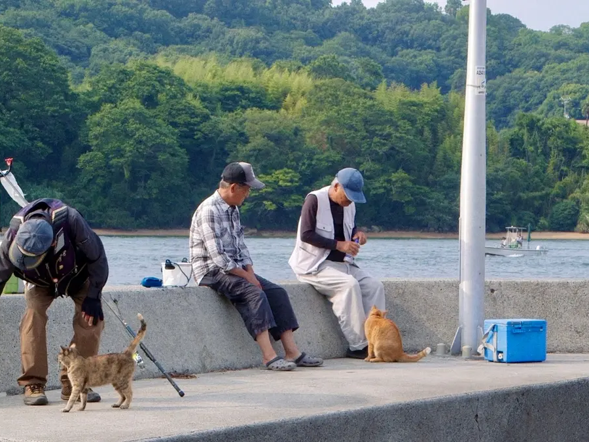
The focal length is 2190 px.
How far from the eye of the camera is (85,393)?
39.1ft

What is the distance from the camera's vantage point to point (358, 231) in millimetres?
17456

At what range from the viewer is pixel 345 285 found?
16690 millimetres

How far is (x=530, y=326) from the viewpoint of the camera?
1649 centimetres

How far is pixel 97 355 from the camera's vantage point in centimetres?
1222

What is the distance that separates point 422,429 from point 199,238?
3.83 m

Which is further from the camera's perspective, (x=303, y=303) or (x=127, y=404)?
(x=303, y=303)

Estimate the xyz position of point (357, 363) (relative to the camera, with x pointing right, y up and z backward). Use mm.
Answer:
(474, -1071, -16456)

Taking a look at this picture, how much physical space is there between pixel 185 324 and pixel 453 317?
3.42 metres

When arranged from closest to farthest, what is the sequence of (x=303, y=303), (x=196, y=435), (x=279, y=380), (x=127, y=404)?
(x=196, y=435), (x=127, y=404), (x=279, y=380), (x=303, y=303)

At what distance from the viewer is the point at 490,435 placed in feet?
42.9

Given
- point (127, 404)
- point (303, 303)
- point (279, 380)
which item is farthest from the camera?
point (303, 303)

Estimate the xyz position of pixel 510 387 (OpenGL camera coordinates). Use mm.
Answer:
(1319, -1017, -13414)

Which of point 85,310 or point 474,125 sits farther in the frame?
point 474,125

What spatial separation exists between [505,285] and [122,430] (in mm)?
8280

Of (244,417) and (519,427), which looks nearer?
(244,417)

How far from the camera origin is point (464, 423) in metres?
12.7

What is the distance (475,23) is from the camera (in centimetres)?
1748

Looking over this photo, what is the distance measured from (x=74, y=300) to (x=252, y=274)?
3.10 meters

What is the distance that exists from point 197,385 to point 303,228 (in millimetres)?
2994

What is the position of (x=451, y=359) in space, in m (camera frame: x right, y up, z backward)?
(1.20, -1.07, -16.85)

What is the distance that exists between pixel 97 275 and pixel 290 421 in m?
1.91

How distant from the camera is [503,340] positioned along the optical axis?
16.4 meters
